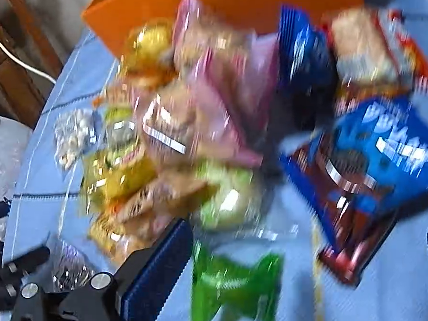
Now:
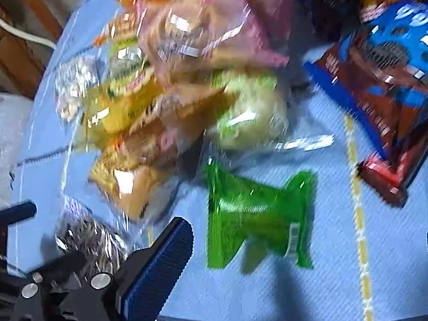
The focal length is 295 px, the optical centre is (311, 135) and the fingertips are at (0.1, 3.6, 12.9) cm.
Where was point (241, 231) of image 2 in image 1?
[218, 300]
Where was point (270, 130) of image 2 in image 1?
[245, 220]
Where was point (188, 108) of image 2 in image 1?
[176, 200]
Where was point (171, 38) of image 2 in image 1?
[161, 131]
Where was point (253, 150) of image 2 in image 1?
[230, 232]
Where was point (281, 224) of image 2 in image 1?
[252, 296]
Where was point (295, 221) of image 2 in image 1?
[264, 294]
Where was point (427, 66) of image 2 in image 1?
[382, 175]
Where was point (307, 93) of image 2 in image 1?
[280, 181]
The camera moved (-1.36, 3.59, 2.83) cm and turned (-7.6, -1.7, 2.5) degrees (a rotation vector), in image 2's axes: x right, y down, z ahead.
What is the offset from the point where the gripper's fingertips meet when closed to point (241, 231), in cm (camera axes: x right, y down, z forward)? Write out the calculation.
Match in image 1: (218, 300)
Lens distortion: too large to triangulate
Depth ≈ 14.6 cm
Right of the camera ≈ -3.7 cm
Down from the camera ≈ 5.1 cm
From the fingertips = (right, down, depth) - fingertips = (-3.7, 5.1, 14.6) - (0.1, 3.6, 12.9) = (-3.8, 1.5, 1.7) cm
Between the fingers? no
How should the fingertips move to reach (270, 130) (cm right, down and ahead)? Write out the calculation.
Match in image 1: (245, 220)
Lens distortion: too large to triangulate
Depth ≈ 17.1 cm
Right of the camera = (x - centre x) · depth / focal length = (270 - 311) · 17.1 / 295 = -2.4 cm
Down from the camera = (y - centre y) · depth / focal length = (130 - 135) · 17.1 / 295 = -0.3 cm
From the fingertips = (right, down, depth) - fingertips = (-2.4, -0.3, 17.1) - (0.1, 3.6, 12.9) = (-2.5, -3.9, 4.2) cm
Between the fingers? no
